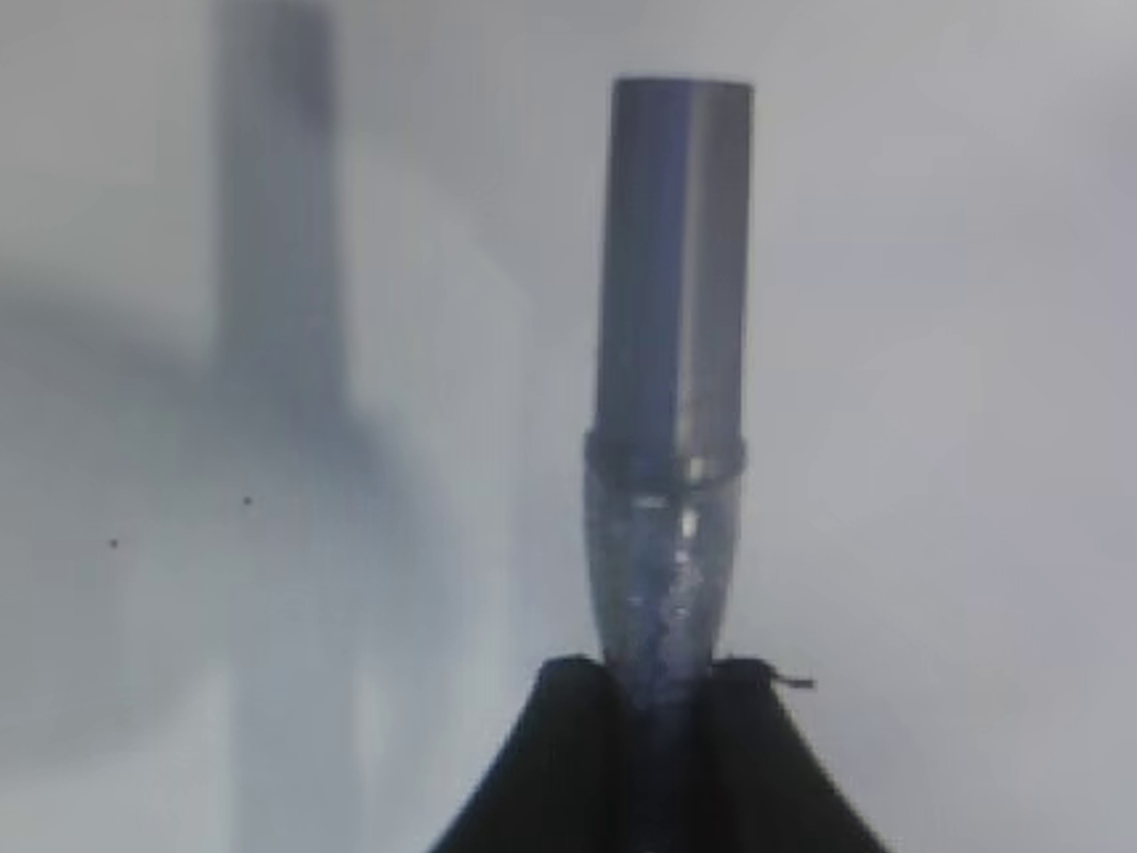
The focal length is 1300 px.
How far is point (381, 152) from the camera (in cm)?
16.7
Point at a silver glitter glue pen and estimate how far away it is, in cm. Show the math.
Position in the image: (665, 447)
Opposite edges: (590, 583), (725, 587)
Size in pixels = sqrt((725 - 590)^2 + (587 - 583)^2) = 135 px
Real size ≈ 1.2 cm
Distance from the camera = focal length * real size / size in pixels = 1300 * 1.2 / 135 = 11.6 cm
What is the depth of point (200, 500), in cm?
16.6
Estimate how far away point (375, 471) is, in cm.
17.2
